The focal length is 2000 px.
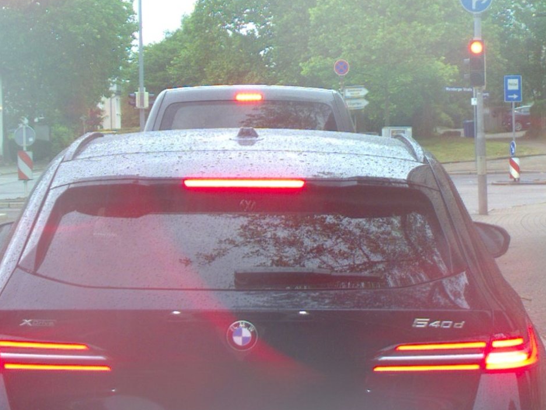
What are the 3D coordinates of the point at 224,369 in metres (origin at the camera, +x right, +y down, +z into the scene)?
(-0.13, 0.43, 5.31)

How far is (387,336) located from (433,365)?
0.48 ft

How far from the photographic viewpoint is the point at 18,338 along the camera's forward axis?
534 cm

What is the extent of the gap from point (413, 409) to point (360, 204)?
1.83 feet

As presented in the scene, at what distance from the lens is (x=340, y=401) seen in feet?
17.3

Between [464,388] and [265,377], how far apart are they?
0.54 m

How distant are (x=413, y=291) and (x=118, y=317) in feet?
2.59

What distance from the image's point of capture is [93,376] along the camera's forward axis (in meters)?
5.41

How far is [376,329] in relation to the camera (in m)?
5.34

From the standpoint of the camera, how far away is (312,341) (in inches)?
208

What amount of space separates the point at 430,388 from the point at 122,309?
0.85 meters

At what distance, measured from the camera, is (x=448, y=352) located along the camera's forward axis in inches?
211

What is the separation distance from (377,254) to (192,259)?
511mm

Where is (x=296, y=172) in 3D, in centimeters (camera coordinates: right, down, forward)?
(6, -9, 530)

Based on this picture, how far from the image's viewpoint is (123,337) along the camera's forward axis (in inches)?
211

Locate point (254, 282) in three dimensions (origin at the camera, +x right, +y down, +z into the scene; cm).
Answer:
(-5, 20, 533)

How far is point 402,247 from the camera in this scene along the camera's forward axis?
17.5ft

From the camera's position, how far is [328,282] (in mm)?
5301
